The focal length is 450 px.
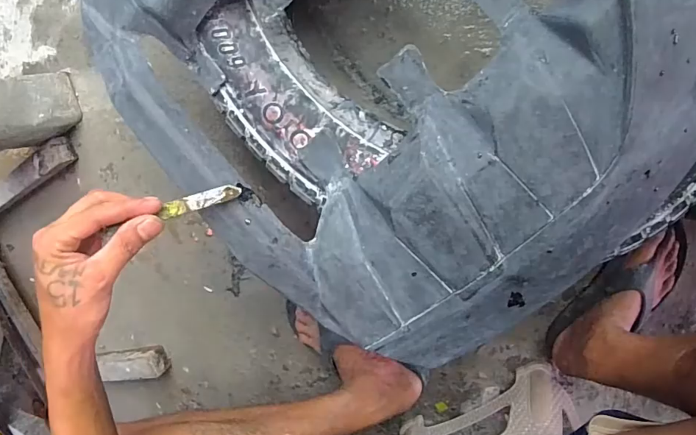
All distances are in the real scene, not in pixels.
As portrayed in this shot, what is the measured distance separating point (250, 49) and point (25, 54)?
66.1cm

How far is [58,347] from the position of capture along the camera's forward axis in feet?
0.904

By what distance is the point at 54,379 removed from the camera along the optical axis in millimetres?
277

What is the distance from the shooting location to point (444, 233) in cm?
33.5

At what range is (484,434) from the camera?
0.682m

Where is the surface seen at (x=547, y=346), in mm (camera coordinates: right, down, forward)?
(309, 182, 609)

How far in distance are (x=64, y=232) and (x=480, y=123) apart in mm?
310

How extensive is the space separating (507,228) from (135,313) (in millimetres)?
721

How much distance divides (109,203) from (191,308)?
1.647 ft

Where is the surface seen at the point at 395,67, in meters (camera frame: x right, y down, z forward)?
(0.041, -0.115, 0.339)

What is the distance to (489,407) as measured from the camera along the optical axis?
0.616 m

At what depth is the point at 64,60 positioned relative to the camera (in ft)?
2.246

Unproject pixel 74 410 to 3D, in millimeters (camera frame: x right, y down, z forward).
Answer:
(-202, 155, 280)

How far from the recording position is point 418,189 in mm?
328

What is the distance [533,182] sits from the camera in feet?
1.019

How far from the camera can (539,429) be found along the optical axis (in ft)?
1.644

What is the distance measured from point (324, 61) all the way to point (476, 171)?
30.5cm

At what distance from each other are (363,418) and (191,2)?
509mm
